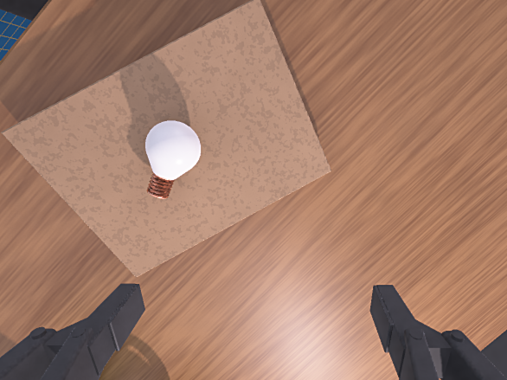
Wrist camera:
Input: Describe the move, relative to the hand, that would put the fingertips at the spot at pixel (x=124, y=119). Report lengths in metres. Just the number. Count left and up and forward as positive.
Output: 0.087, 0.074, 0.076
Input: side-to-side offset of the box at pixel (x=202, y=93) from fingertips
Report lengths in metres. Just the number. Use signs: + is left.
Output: 0.040
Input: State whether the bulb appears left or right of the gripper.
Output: left
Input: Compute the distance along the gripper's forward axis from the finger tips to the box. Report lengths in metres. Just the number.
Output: 0.087
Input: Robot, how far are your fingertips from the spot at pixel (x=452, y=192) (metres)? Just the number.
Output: 0.240
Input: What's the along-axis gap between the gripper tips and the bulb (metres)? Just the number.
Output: 0.052
